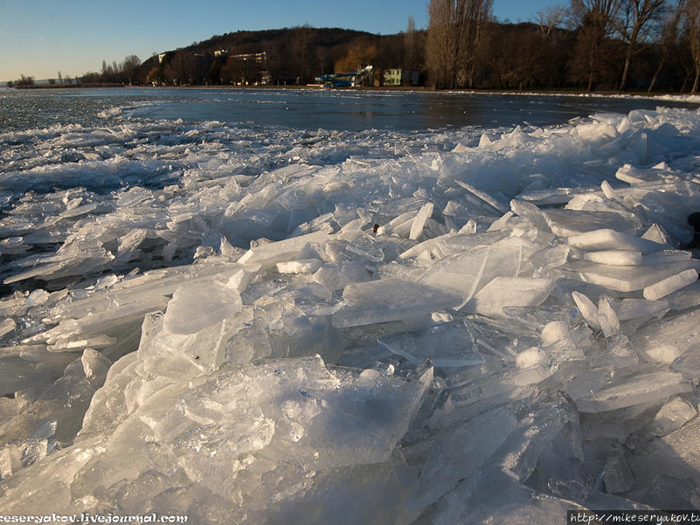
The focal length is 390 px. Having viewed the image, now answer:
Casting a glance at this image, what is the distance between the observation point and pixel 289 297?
1141 mm

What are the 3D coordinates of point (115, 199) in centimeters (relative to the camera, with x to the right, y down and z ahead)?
(-184, -49, 311)

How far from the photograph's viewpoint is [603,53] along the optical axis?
2793cm

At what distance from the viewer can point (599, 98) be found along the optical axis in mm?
20221

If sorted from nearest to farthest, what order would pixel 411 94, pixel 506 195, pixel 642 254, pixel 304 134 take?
pixel 642 254
pixel 506 195
pixel 304 134
pixel 411 94

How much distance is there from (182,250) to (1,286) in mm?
813

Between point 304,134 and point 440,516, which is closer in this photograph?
point 440,516

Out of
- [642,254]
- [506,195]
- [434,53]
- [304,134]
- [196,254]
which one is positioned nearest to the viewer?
[642,254]

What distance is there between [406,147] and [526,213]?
3.61 meters

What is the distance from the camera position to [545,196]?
94.1 inches

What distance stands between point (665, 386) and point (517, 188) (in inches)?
83.6

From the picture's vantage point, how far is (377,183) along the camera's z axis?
2.62m

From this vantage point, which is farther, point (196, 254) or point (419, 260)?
point (196, 254)

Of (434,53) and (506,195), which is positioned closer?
(506,195)

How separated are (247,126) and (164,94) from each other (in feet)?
75.8

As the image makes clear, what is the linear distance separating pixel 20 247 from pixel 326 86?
47.0 m

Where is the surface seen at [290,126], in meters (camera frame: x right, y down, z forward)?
(-1.19, -2.76, 7.88)

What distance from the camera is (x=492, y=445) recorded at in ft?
2.38

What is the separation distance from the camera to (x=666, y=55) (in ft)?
91.1

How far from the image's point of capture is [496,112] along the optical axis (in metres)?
11.2

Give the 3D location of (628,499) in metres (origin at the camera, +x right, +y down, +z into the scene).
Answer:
(0.49, 0.41, 0.66)

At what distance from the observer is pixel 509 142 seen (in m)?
3.66

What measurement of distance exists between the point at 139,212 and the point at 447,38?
34.2 metres
